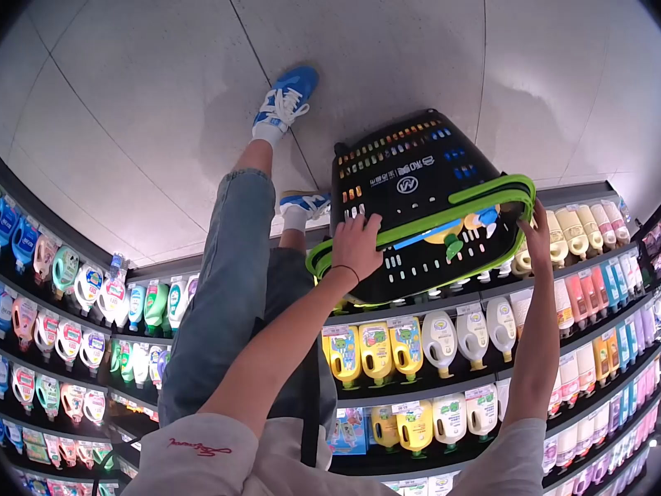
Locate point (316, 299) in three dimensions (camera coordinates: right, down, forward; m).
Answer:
(-0.021, 0.078, 0.381)

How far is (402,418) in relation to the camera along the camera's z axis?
0.73m

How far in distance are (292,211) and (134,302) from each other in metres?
1.34

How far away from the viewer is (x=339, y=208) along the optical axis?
0.60 meters

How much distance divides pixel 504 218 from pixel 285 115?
2.067 ft

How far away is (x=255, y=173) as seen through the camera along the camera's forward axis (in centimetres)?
44.0

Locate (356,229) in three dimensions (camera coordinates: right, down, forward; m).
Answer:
(0.047, -0.033, 0.456)

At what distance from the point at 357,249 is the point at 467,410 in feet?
2.55

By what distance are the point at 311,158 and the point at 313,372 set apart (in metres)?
0.66

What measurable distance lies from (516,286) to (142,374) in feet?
6.49

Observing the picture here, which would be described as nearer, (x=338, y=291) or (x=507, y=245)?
(x=338, y=291)

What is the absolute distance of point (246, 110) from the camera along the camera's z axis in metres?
0.63

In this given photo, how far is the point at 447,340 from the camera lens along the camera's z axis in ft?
2.67

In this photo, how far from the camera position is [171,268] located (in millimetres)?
1312

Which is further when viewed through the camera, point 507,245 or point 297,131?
point 297,131

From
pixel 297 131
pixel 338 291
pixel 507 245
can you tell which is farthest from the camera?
pixel 297 131

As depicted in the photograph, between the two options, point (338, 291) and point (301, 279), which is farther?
point (301, 279)

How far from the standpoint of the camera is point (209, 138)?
2.284 ft

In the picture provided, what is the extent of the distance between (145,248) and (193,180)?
0.71 metres

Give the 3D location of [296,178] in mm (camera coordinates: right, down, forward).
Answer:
(-120, -247, 885)

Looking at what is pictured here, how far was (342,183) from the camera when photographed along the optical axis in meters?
0.63

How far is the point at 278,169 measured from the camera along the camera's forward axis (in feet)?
2.78

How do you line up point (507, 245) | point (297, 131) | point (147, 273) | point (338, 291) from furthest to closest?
point (147, 273) > point (297, 131) > point (507, 245) > point (338, 291)
